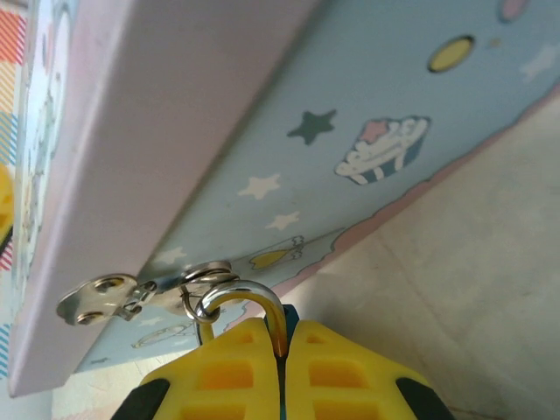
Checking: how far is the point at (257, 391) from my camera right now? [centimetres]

Roughly 6.1 cm

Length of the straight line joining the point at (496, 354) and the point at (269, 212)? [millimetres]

Roughly 55 mm

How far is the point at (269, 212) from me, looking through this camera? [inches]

Roughly 2.8 in

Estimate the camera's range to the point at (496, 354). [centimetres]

Roughly 7.0 cm

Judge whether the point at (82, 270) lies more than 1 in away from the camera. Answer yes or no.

Yes

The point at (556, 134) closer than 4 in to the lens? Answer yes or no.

Yes

